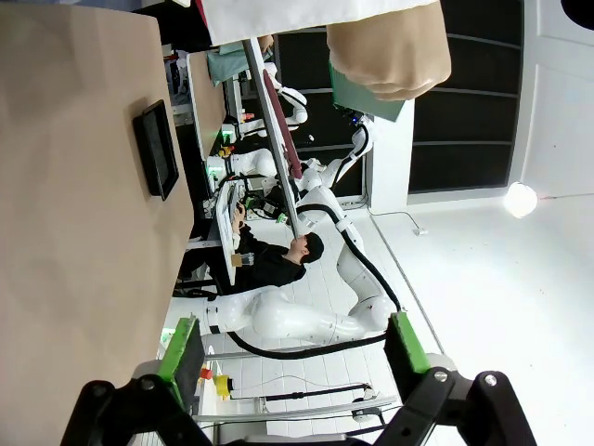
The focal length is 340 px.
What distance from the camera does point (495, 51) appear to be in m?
3.98

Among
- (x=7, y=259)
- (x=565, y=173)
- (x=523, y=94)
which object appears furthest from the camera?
(x=523, y=94)

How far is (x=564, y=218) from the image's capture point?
410.2 centimetres

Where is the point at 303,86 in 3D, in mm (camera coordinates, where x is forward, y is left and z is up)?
(4354, -88, 1939)

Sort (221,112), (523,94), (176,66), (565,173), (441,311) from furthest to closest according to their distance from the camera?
1. (523,94)
2. (565,173)
3. (441,311)
4. (221,112)
5. (176,66)

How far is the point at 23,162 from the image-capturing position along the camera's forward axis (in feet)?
0.84

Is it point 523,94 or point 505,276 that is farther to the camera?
point 523,94

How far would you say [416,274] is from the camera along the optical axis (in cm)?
394.9

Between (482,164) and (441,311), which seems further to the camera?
(482,164)

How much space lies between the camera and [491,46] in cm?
394.3

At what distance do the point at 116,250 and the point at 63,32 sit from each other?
1.085ft

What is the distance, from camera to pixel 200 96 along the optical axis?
68.14 inches

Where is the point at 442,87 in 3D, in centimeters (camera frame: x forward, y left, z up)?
(434.3, -214.5, 206.3)

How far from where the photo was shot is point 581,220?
3740 millimetres

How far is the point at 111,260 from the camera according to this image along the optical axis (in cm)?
44.9

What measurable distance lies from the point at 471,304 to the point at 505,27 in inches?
161.20

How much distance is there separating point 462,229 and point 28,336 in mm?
5189

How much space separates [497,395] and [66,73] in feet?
1.65

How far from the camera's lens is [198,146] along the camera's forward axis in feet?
5.70

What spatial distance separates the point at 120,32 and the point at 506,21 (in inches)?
216.56

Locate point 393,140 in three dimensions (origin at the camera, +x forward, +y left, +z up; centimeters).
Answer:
(460.5, -138.9, 125.6)

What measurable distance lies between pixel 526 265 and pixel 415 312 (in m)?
1.90

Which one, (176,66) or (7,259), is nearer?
(7,259)
